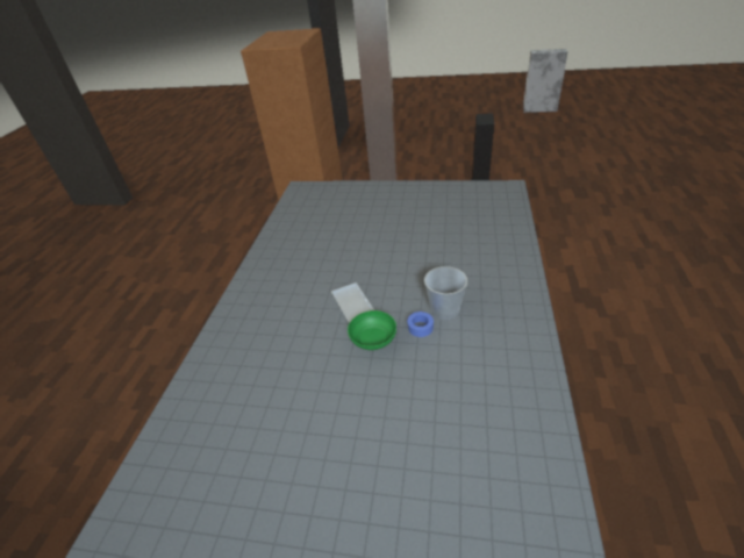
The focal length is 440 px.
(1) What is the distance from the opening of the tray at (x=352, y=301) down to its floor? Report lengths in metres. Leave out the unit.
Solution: 0.008
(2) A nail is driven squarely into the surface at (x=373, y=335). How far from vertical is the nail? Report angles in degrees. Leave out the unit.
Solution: 0
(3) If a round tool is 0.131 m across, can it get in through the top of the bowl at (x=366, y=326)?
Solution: no
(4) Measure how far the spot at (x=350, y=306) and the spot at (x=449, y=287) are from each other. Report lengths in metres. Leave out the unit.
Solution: 0.212
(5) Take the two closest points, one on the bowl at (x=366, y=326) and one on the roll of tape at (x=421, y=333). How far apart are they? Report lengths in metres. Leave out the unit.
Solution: 0.026
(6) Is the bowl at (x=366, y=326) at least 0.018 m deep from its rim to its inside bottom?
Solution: yes
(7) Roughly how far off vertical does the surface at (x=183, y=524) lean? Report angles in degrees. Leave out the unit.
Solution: 90
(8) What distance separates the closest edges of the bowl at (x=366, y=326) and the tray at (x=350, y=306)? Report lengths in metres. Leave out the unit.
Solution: 0.014
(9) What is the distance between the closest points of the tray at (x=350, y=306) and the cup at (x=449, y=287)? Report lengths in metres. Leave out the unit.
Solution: 0.111
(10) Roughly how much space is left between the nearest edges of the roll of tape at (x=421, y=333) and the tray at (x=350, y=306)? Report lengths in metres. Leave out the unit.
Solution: 0.072
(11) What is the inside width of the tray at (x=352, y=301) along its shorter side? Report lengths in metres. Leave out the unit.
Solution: 0.056
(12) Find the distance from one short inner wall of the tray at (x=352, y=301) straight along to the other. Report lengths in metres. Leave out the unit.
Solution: 0.104
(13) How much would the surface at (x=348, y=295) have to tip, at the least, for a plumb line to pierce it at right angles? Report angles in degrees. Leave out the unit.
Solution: 1
